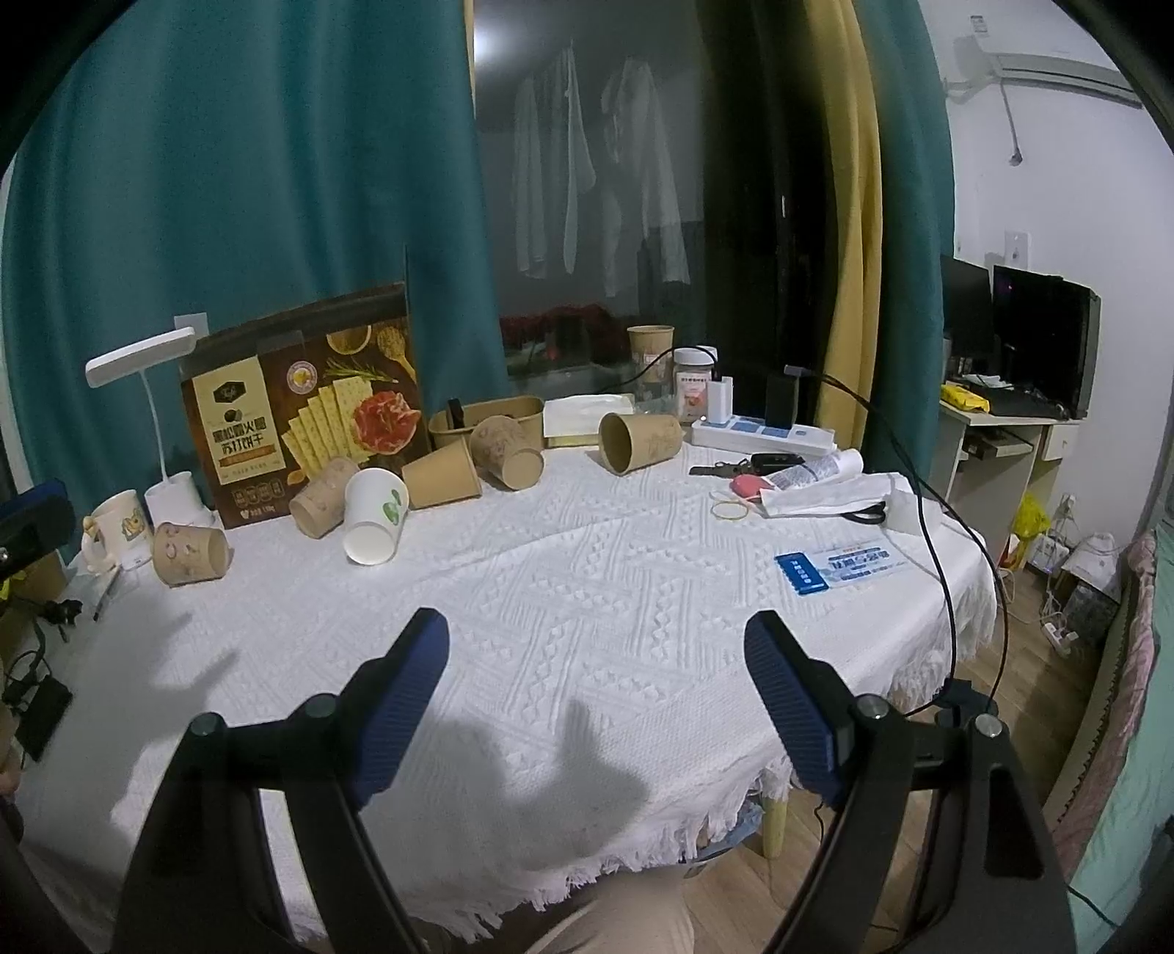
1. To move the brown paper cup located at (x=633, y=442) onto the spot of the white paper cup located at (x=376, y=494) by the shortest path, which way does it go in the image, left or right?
left
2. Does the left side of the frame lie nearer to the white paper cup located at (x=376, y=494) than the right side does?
yes
